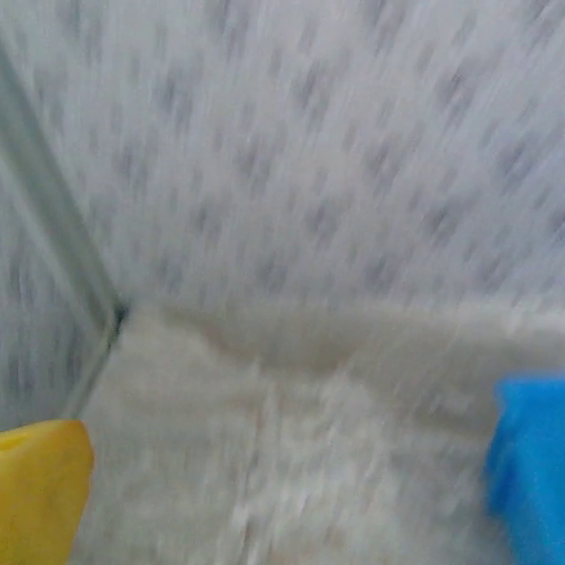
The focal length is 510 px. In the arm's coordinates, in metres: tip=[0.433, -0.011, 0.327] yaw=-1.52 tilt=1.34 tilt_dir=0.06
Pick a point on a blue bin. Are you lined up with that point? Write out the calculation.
Blue bin: pixel (543, 490)
Spot straight below the gripper: below the image
Offset right in the image ≈ 0.112 m
Offset up in the image ≈ 0.094 m
Image right, in the arm's axes = (cos(yaw), sin(yaw)) = (cos(-1.52), sin(-1.52)) = (0.051, -0.999)
Image up, in the arm's axes = (-sin(yaw), cos(yaw)) = (0.999, 0.051)
Move = offset right · image right + offset up · image up = 0.112 · (0.051, -0.999) + 0.094 · (0.999, 0.051) = (0.100, -0.107) m
Goal = tip + move = (0.433, -0.011) + (0.100, -0.107) = (0.533, -0.118) m
Distance to move = √(0.100² + (-0.107)²) = 0.146 m
Lined up (within 0.02 m)? 0.146 ≥ 0.02, so no
